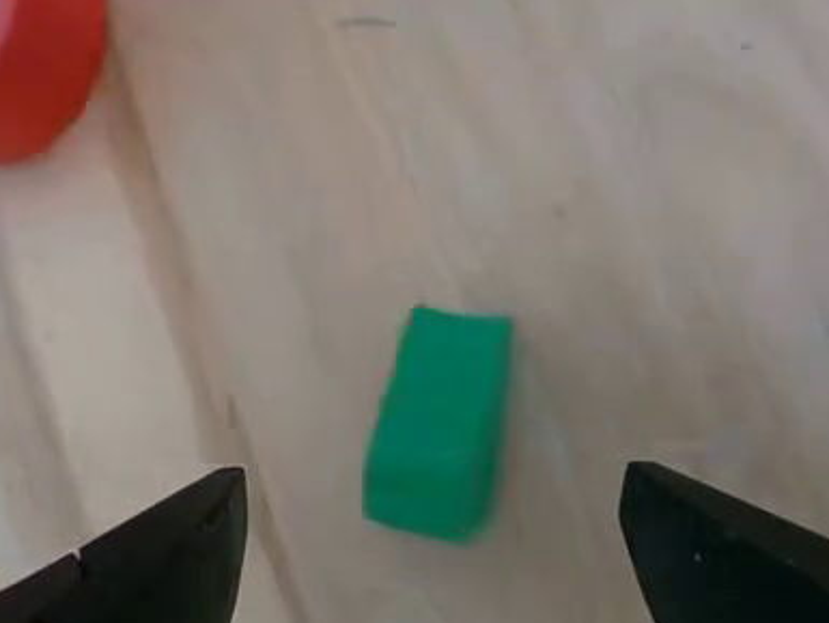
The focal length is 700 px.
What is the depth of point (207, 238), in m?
0.15
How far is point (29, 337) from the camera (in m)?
0.17
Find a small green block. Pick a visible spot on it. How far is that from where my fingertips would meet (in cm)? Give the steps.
Where the fingertips would meet: pixel (431, 493), depth ~ 10.9 cm
Small green block: pixel (438, 421), depth ~ 10.9 cm
Ahead = object depth - fingertip depth = 10.9 - 10.9 = 0.0 cm
Right of the fingertips ~ 0.1 cm
Down from the fingertips ~ -1.1 cm
Straight-line distance = sqrt(ahead**2 + right**2 + down**2) = sqrt(0.0**2 + 0.1**2 + (-1.1)**2) = 1.1 cm
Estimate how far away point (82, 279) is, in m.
0.16
